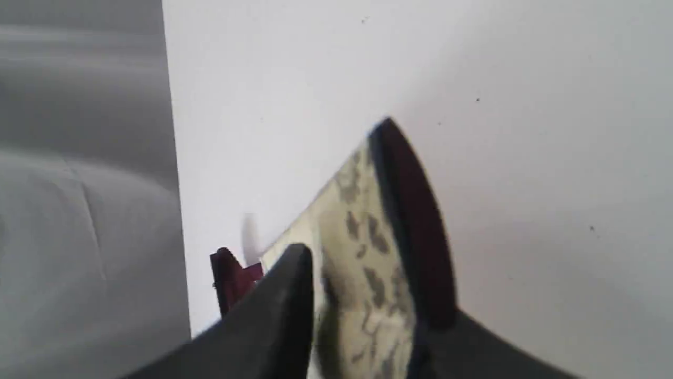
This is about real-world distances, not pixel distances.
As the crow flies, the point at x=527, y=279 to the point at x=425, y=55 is 0.08 meters.
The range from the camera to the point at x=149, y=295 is 1.61 meters.
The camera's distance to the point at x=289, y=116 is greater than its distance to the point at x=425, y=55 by 0.09 meters.
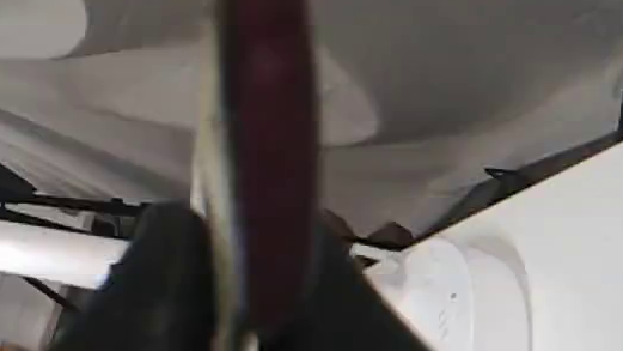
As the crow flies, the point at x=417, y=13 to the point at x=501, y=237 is 1.42 meters.
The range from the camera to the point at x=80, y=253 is 0.56 meters.
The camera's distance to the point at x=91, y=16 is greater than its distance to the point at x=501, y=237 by 1.61 meters.
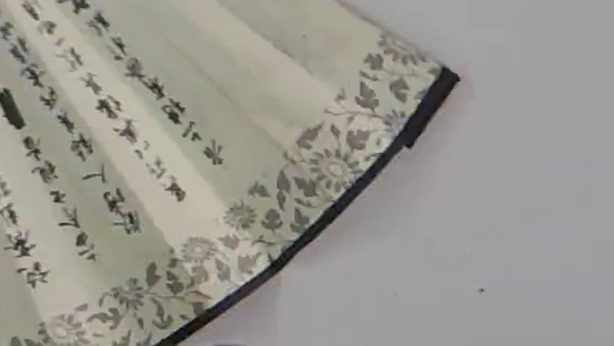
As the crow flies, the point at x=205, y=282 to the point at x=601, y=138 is 0.15 meters.
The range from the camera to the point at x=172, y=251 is 0.35 meters.
